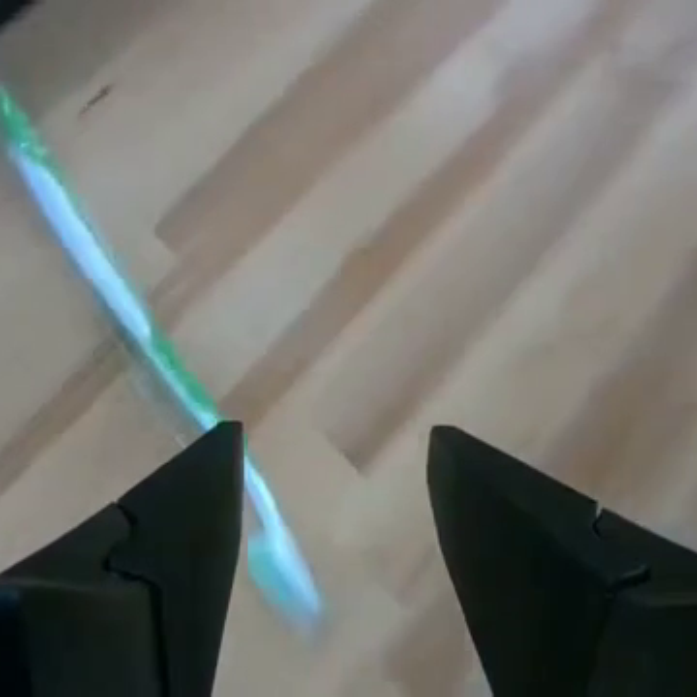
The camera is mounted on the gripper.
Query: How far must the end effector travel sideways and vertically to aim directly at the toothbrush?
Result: 1.1 centimeters to the left, then 7.9 centimeters down.
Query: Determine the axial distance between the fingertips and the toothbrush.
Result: 6.8 centimeters.
